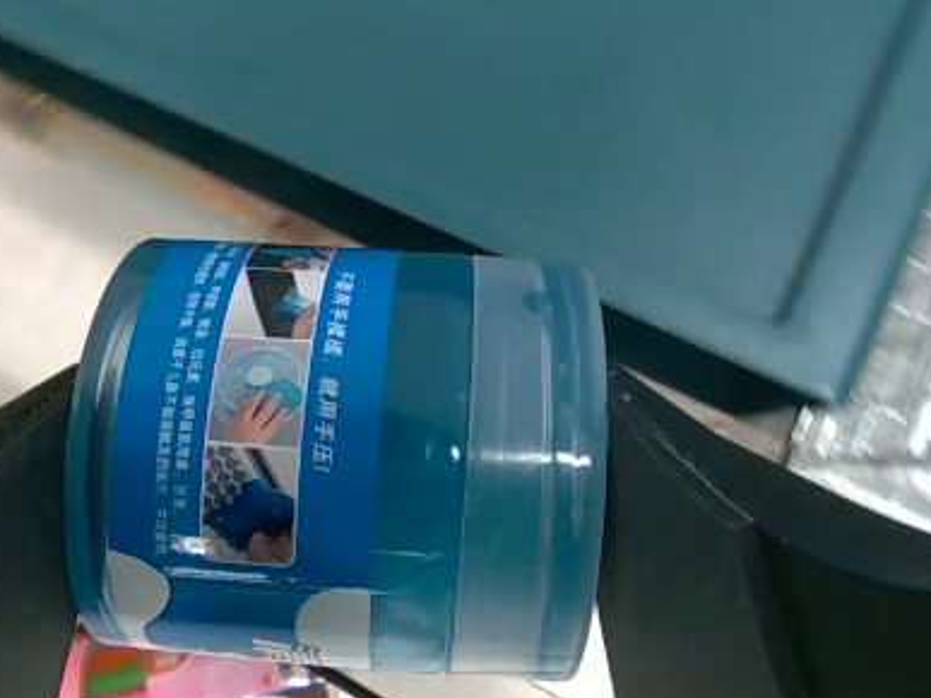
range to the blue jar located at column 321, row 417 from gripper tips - 3.8 cm.
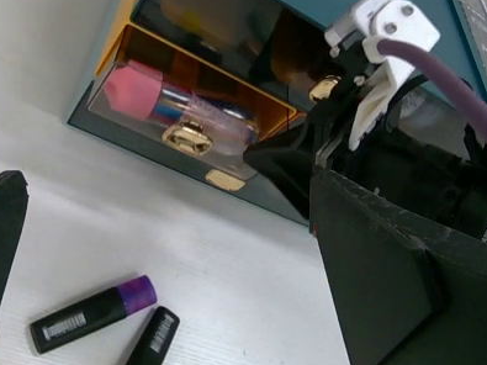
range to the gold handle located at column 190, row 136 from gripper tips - 23.1 cm.
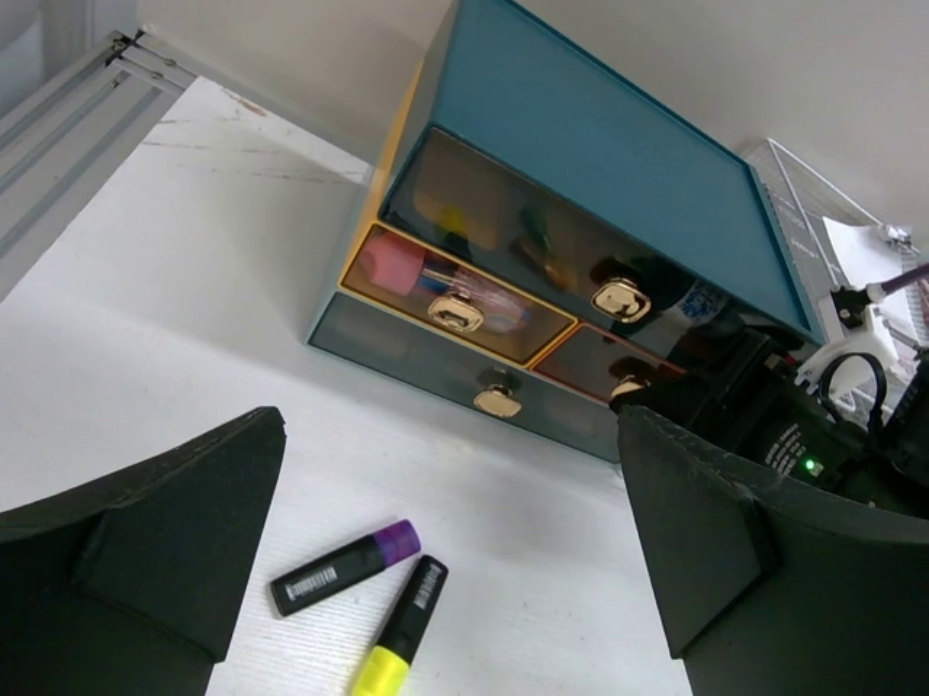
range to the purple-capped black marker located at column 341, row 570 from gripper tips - 26.8 cm.
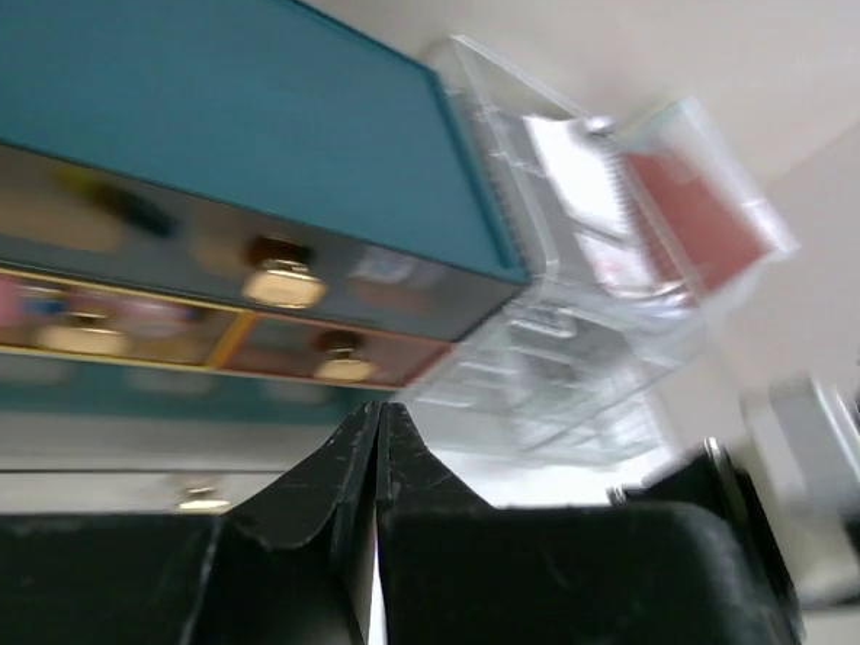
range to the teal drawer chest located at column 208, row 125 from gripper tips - 21.0 cm.
